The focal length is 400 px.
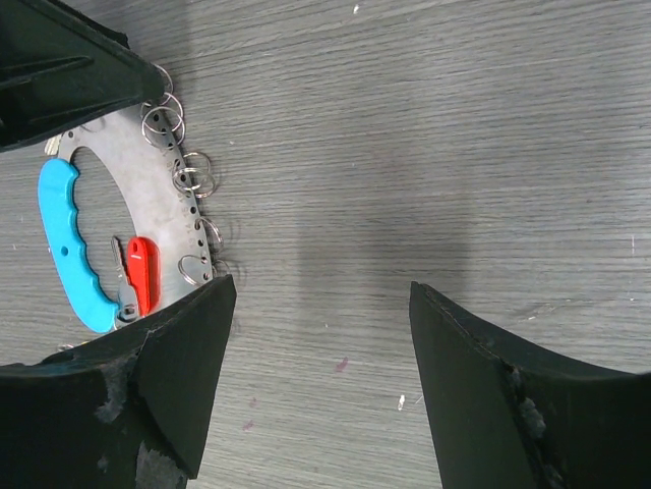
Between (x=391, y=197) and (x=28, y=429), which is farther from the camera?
(x=391, y=197)

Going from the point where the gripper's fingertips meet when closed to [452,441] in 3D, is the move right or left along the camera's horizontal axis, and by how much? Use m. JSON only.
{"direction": "right", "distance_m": 0.034}

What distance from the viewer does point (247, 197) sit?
21.7cm

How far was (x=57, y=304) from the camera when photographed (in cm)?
27.3

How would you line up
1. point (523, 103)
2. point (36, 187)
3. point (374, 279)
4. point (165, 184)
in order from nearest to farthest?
point (523, 103), point (374, 279), point (165, 184), point (36, 187)

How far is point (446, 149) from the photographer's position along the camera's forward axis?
0.182m

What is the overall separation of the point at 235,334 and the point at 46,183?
0.532ft

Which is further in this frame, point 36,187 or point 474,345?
point 36,187

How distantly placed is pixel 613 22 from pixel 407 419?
0.643 feet

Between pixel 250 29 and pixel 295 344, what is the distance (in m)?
0.169

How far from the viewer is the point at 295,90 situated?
202 mm

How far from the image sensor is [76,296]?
26.0 cm

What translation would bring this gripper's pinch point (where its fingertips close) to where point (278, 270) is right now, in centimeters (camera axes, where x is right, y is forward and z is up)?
(-2.4, 6.6, 0.4)

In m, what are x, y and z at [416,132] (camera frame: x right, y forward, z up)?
(0.042, 0.186, 0.052)

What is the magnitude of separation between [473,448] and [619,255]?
0.126m

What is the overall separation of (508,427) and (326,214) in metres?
0.146

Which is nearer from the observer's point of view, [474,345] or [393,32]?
[474,345]

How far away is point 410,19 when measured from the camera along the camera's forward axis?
181 mm

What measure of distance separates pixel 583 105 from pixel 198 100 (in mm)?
188

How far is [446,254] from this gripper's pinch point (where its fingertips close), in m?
0.071

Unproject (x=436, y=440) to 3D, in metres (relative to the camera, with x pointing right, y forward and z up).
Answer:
(0.032, 0.114, -0.057)

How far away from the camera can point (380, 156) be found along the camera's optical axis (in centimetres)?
19.2

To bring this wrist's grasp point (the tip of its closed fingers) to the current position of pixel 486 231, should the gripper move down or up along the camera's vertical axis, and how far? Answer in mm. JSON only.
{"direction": "up", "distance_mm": 24}

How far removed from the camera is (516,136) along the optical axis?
172mm

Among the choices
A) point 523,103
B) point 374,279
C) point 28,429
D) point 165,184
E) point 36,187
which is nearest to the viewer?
point 28,429

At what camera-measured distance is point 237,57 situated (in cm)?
21.1

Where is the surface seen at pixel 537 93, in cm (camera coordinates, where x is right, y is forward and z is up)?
(9.0, 16.8, 6.4)
